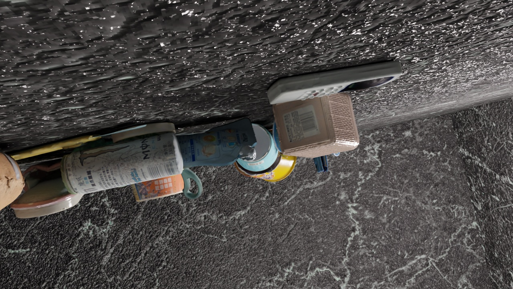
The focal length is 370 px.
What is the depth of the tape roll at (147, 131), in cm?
51.9
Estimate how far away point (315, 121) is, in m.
0.48
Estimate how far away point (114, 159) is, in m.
0.46
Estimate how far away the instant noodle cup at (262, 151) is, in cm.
76.3
